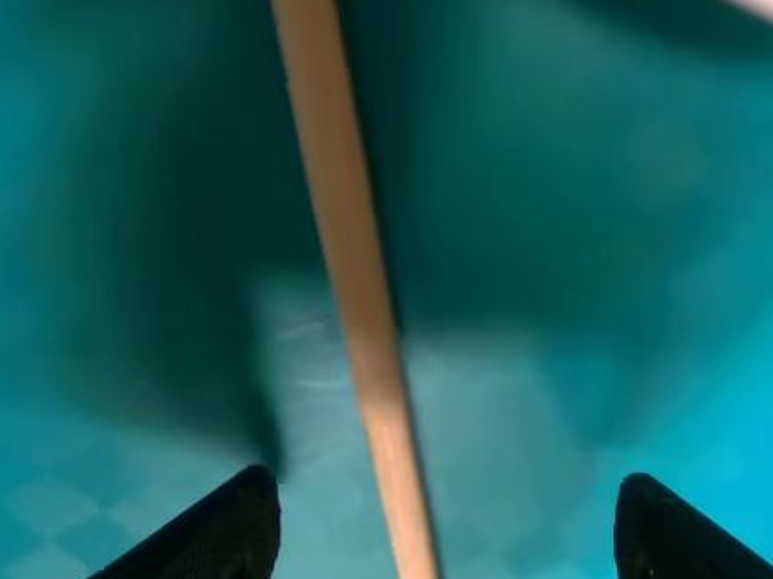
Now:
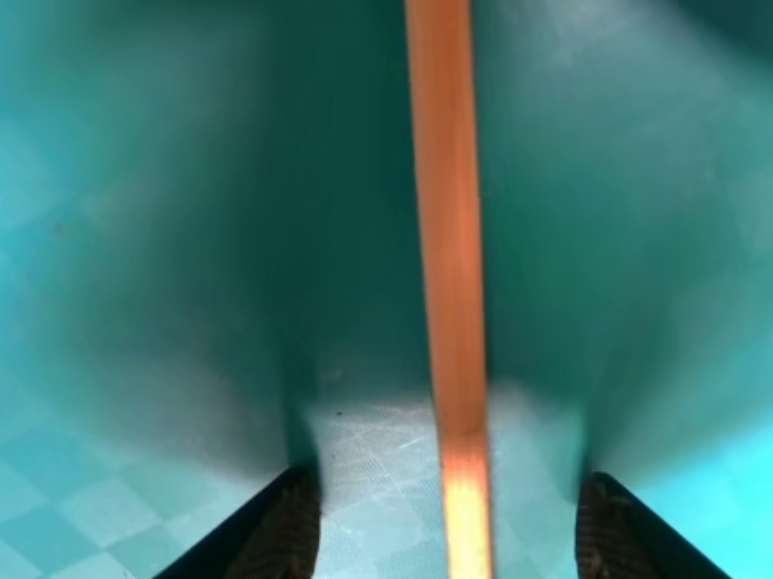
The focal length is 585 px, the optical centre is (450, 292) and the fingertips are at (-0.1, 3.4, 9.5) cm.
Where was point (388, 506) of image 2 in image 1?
[339, 467]
